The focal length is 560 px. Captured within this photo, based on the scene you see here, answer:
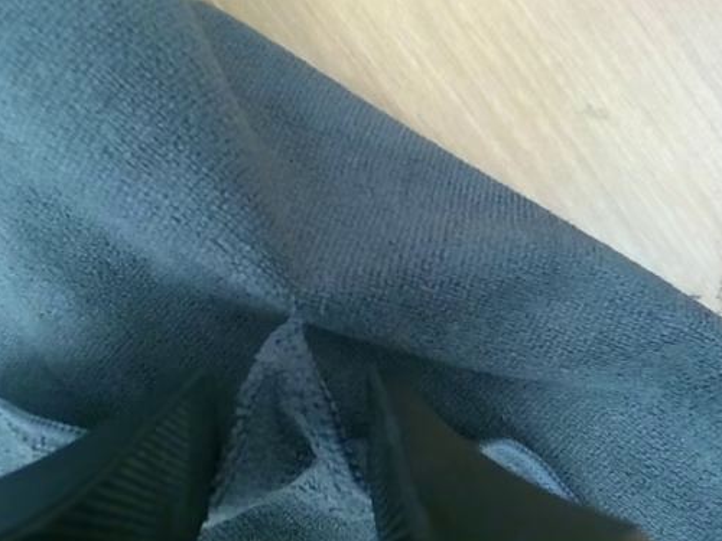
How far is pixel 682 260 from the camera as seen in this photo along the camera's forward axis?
186mm

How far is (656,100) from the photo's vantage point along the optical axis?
183 mm

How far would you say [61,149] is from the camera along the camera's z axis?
13.0cm

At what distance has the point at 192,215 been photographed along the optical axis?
0.129m

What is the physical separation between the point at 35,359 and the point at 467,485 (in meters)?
0.143

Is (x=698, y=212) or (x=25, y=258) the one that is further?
(x=698, y=212)

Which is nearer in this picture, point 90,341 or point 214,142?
point 214,142

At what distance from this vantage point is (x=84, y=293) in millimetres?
153

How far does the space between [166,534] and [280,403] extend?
0.045 m

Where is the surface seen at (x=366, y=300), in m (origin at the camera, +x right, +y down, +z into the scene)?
(0.001, 0.007, 0.140)

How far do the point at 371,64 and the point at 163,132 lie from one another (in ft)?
0.302

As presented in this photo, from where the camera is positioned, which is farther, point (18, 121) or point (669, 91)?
point (669, 91)

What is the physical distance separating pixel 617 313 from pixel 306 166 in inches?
3.56

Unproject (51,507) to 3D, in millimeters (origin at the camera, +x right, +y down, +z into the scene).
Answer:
(-35, 27, 64)

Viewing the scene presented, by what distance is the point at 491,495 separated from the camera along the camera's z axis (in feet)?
0.219

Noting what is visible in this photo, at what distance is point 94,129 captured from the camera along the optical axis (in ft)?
0.415

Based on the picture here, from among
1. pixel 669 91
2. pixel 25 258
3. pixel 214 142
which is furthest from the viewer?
pixel 669 91

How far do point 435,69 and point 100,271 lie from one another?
0.410 feet

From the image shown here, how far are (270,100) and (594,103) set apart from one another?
10.7cm

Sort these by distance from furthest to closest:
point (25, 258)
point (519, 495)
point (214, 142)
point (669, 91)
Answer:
point (669, 91) > point (25, 258) > point (214, 142) > point (519, 495)

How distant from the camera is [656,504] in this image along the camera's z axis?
15.9 cm

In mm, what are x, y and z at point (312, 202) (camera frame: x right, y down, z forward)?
(-13, -18, 147)

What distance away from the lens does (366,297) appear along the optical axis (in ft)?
0.458
